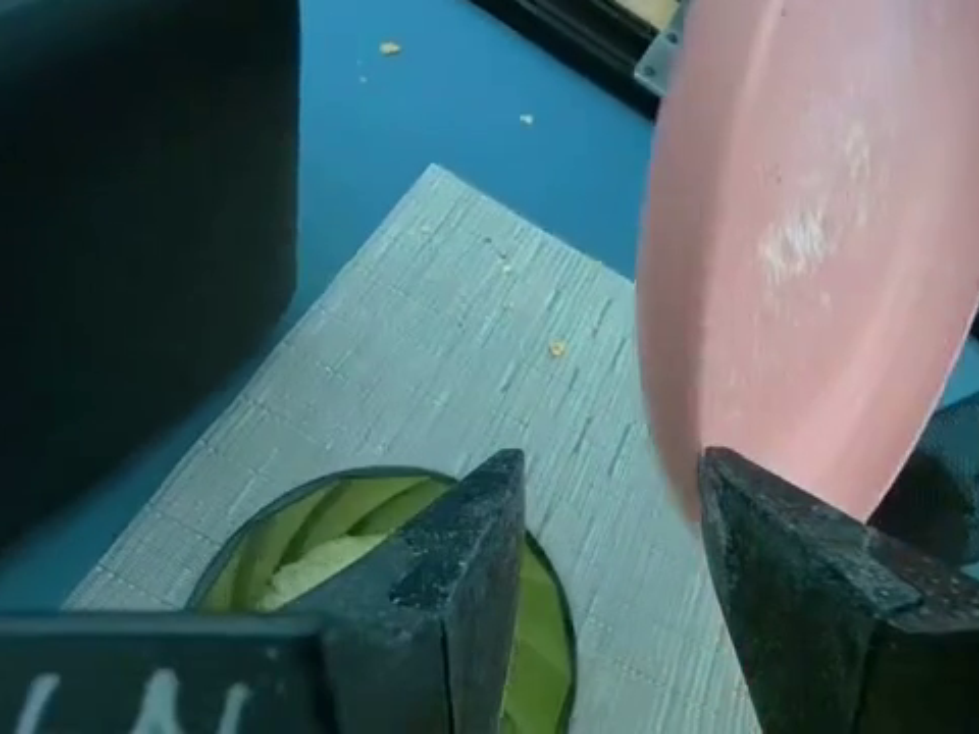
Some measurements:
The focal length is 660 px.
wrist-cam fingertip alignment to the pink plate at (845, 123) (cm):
right: 5.4, up: 5.8
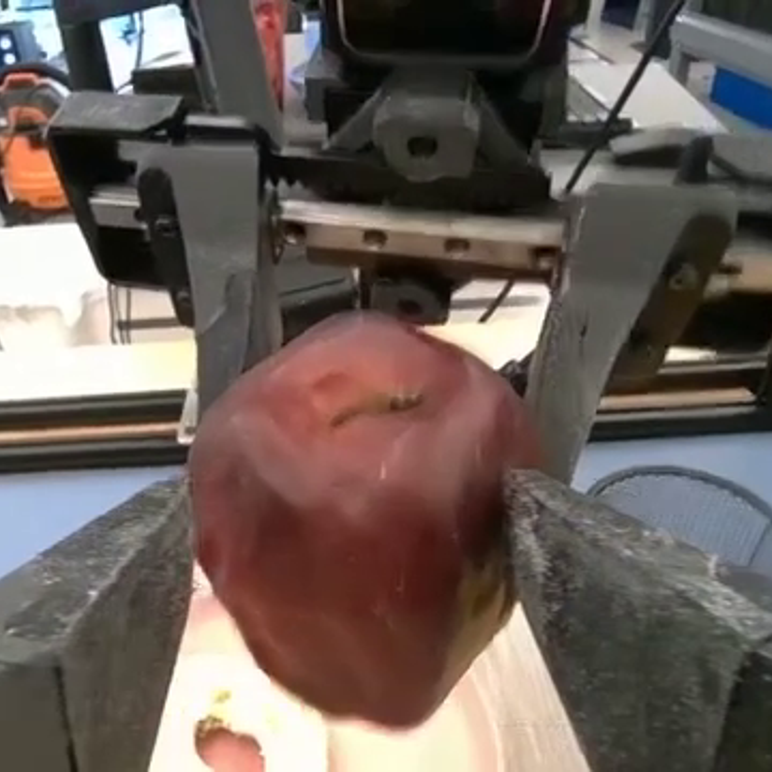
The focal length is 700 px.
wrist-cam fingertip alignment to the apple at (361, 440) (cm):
right: 0.0, up: 1.2
